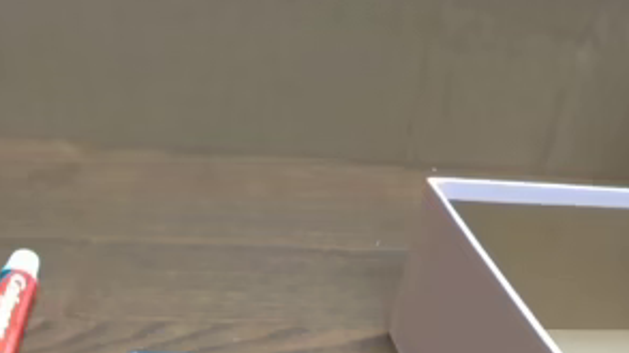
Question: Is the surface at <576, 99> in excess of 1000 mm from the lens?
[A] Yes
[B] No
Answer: B

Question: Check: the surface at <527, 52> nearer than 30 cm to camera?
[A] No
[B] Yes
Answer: A

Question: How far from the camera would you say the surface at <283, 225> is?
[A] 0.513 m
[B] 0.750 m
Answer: A

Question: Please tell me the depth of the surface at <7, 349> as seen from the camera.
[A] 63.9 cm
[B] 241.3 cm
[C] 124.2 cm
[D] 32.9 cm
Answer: D

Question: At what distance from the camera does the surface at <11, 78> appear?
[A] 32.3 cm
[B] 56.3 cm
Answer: B

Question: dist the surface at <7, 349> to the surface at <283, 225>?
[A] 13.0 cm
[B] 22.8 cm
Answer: B

